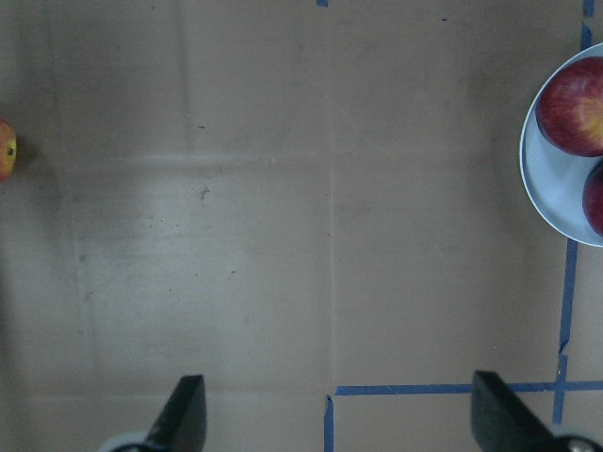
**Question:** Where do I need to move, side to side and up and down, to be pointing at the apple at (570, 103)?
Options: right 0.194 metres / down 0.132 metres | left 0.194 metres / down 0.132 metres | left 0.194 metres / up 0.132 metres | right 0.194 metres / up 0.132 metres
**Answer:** right 0.194 metres / up 0.132 metres

